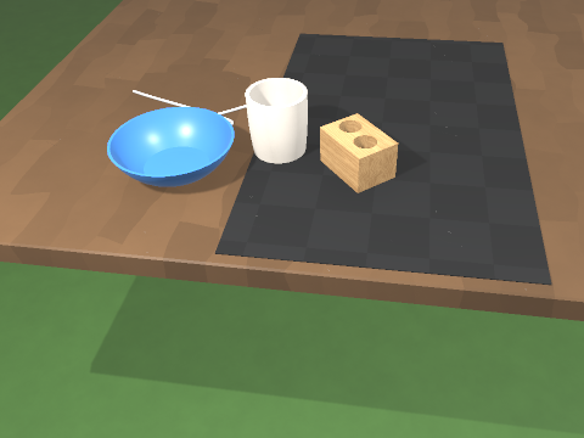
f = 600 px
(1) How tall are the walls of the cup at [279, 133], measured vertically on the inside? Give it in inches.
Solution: 2.8
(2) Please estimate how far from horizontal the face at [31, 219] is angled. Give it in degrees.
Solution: 0
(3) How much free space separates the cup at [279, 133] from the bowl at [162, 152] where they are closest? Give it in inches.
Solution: 0.7
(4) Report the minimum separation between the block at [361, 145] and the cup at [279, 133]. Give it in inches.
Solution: 0.8
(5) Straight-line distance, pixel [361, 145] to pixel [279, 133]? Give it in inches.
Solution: 3.6
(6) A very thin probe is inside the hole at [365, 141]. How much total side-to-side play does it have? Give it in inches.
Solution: 1.0
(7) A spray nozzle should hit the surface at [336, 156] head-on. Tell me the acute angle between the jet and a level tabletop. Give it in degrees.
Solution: 0
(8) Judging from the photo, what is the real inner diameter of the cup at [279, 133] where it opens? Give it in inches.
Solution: 2.3
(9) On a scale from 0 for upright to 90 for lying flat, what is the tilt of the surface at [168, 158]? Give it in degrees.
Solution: 90
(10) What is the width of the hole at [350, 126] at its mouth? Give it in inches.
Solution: 1.0
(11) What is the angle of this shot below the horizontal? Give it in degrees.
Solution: 41
